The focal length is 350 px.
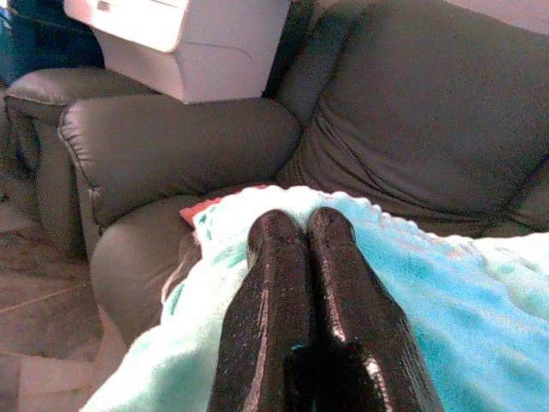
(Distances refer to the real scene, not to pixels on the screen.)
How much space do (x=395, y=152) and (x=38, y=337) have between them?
0.999 meters

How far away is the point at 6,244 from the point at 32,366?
1.414ft

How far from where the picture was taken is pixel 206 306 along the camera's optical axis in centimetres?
9.8

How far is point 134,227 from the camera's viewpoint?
631mm

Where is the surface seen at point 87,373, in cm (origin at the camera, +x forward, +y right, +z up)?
(85.1, -47.1, -40.4)

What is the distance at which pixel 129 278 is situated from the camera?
60.2cm

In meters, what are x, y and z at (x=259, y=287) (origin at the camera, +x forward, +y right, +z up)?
(0.066, -0.004, -0.015)

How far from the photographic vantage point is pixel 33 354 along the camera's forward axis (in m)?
0.854

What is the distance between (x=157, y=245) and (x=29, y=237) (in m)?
0.756

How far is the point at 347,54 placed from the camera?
0.898 metres

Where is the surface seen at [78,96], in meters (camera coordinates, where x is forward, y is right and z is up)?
(0.715, -0.415, 0.231)

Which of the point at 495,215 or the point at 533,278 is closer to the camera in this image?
the point at 533,278

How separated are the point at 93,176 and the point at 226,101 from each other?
0.408m

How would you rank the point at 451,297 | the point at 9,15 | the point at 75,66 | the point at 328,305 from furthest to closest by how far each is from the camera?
the point at 75,66 > the point at 9,15 > the point at 451,297 > the point at 328,305

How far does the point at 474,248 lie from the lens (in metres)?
0.158

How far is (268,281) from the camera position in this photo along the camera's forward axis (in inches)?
2.59

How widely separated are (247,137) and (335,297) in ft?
2.719

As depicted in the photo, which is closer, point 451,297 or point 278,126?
point 451,297

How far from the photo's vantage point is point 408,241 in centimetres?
12.4

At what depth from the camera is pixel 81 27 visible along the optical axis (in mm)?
861

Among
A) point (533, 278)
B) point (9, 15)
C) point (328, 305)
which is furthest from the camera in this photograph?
point (9, 15)

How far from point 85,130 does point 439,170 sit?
28.96 inches
